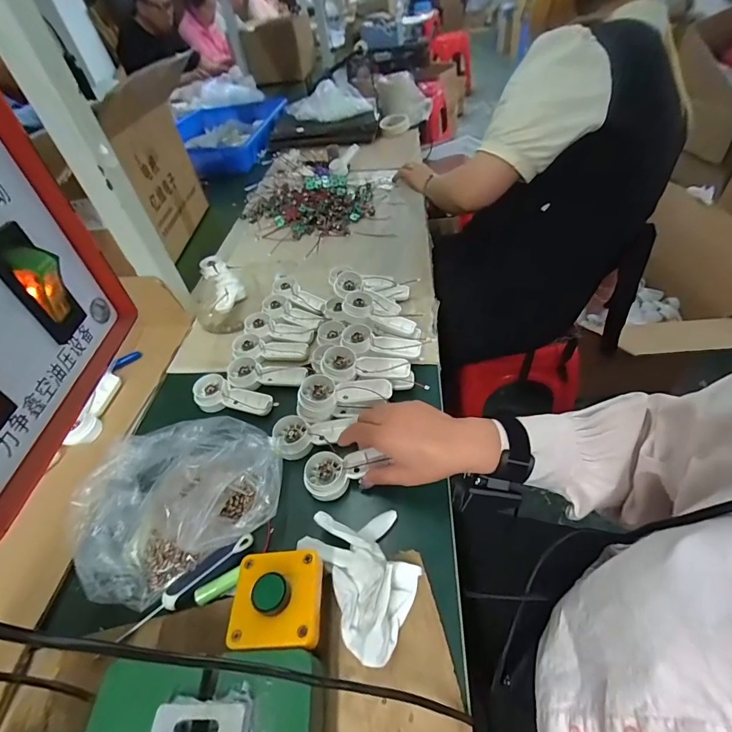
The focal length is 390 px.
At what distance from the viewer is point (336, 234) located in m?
0.828

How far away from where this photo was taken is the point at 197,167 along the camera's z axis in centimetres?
113.0

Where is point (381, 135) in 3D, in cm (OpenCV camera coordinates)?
(5.2, -74.3, 125.9)

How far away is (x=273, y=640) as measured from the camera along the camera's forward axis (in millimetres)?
291

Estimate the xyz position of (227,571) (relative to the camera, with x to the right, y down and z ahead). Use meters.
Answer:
(-0.131, 0.195, 0.370)

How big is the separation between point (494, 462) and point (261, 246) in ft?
2.238

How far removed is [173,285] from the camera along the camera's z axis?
0.606 m

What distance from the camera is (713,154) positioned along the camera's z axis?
6.287ft

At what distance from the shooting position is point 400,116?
131.2 cm

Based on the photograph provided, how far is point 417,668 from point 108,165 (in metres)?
0.637

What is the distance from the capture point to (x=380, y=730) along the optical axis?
0.291 m

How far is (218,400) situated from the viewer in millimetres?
514

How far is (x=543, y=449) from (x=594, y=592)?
0.404 ft

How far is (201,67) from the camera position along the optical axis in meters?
2.115

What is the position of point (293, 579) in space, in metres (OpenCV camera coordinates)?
(-0.060, 0.175, 0.320)

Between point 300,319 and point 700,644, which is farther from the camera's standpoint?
point 300,319

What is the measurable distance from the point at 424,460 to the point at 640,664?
0.641 feet

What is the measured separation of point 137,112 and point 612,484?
3.008ft

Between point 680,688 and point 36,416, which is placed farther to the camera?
point 680,688

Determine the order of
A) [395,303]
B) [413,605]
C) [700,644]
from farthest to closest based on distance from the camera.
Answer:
[395,303]
[413,605]
[700,644]

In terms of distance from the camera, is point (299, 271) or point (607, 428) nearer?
point (607, 428)

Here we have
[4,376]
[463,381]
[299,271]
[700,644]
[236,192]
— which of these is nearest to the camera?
[4,376]

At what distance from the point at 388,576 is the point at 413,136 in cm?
131.5
